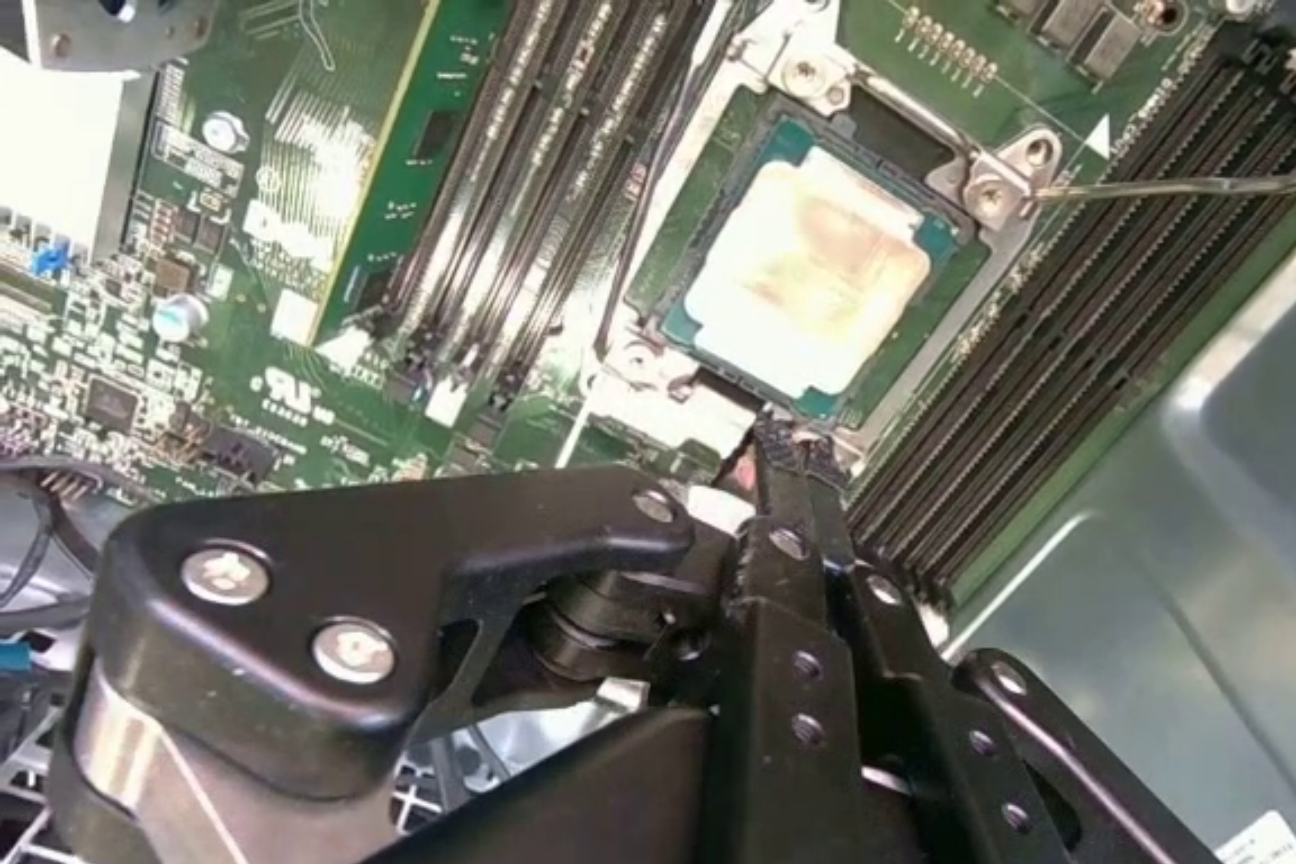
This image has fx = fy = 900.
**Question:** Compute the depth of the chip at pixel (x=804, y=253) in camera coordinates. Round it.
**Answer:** It's about 19 cm away.

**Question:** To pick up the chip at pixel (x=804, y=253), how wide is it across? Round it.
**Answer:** Just about 4 cm.

